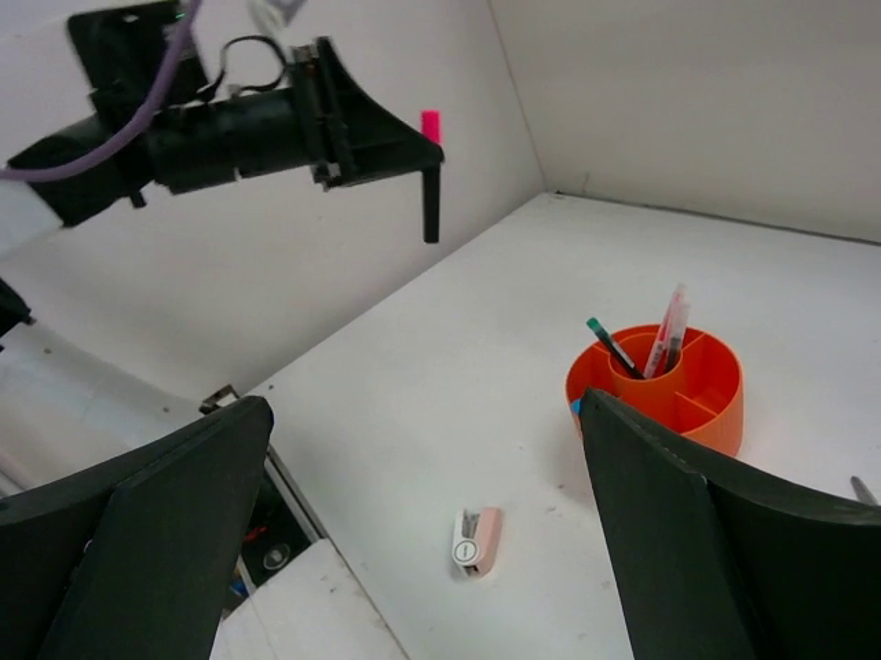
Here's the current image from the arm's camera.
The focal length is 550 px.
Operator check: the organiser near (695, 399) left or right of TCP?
Right
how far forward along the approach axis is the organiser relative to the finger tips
0.178 m
